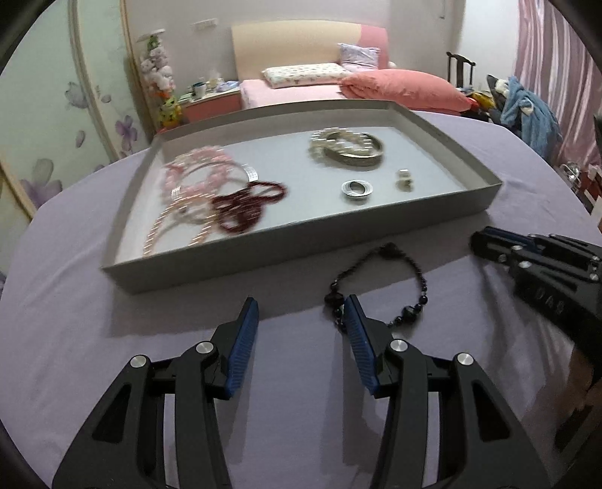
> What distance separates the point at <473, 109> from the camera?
1450 mm.
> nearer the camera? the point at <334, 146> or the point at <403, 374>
The point at <403, 374>.
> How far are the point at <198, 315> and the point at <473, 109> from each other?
2531 mm.
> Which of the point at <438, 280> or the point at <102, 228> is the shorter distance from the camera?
The point at <438, 280>.
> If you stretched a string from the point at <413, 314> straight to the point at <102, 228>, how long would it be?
286 mm.
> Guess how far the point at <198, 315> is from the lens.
125 mm.
